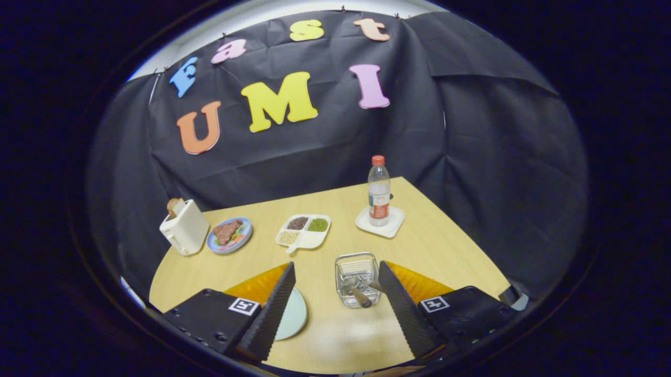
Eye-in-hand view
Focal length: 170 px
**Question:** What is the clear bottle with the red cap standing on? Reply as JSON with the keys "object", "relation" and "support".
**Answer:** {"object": "clear bottle with red cap", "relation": "on", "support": "white dish"}

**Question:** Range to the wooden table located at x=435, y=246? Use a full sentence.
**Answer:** The distance from the camera to the wooden table located at x=435, y=246 is 37.2 cm.

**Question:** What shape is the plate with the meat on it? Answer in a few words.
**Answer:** Round

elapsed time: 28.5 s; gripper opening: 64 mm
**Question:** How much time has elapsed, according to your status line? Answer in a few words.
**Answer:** 28.5 s

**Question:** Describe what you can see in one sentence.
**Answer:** A two-fingered gripper reaches over a pale wooden table holding a toaster, plates of food, a bottle and a wire basket, with a black cloth and colourful letters behind.

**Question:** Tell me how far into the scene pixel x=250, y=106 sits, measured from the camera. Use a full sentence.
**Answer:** From the lens, pixel x=250, y=106 is about 65.1 cm away.

